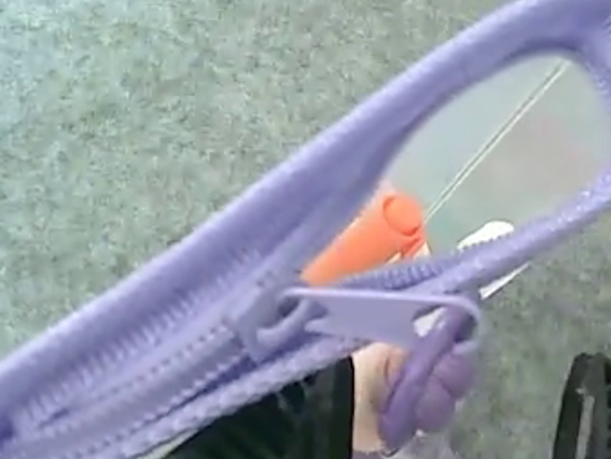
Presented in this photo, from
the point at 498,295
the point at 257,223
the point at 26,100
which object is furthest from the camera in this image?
the point at 26,100

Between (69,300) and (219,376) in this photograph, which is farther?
(69,300)

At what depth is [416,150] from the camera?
344 mm

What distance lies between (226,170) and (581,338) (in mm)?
159

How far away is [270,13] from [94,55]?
0.077m

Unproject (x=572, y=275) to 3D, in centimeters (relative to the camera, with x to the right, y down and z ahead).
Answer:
(10.8, 1.9, 32.0)

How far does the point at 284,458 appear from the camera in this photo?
0.105 meters

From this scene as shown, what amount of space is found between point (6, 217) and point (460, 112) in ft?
0.617

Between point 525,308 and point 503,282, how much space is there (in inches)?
0.54

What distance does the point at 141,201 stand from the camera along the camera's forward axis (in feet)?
1.114

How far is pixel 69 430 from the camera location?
0.339 ft

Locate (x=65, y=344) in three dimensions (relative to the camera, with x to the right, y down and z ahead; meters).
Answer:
(-0.028, 0.013, 0.100)

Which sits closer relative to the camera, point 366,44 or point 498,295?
point 498,295

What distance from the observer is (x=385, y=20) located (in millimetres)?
369

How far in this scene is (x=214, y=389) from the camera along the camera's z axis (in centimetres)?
9.5

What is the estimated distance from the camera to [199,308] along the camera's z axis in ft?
0.311

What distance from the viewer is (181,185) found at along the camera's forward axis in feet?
1.121
